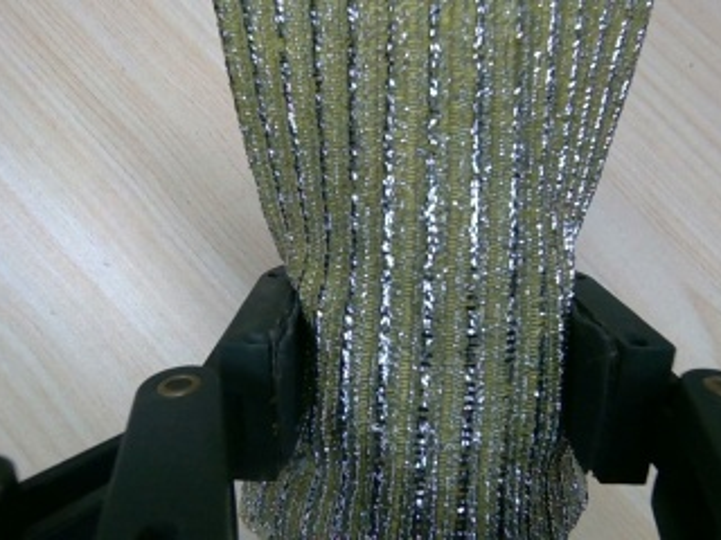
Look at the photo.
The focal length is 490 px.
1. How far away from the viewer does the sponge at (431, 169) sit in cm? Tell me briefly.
Measured from the camera, the sponge at (431, 169) is 6.7 cm away.
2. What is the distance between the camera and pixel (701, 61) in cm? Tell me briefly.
Seen from the camera, pixel (701, 61) lies at a depth of 18.6 cm.
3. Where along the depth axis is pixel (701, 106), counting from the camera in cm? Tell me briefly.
Seen from the camera, pixel (701, 106) lies at a depth of 18.3 cm.
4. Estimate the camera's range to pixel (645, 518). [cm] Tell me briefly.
Pixel (645, 518) sits 16.0 cm from the camera.
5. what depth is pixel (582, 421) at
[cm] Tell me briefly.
The camera sees pixel (582, 421) at a depth of 7.6 cm.
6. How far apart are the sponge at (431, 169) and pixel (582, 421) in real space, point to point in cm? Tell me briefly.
Measured in 3D, the distance from the sponge at (431, 169) to pixel (582, 421) is 4.6 cm.
